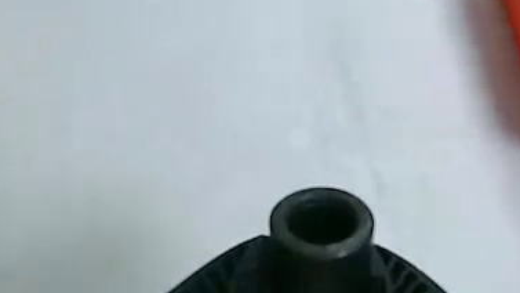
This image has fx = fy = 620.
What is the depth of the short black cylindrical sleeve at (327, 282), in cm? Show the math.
Actual size: about 2.0 cm
Edges: (277, 285), (373, 281)
Size in pixels = sqrt((373 - 277)^2 + (285 - 281)^2) = 96 px
Depth = focal length * actual size / size in pixels = 620 * 2.0 / 96 = 12.9 cm
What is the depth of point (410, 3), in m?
0.257
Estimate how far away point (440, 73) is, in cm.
24.9
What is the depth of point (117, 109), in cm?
23.8
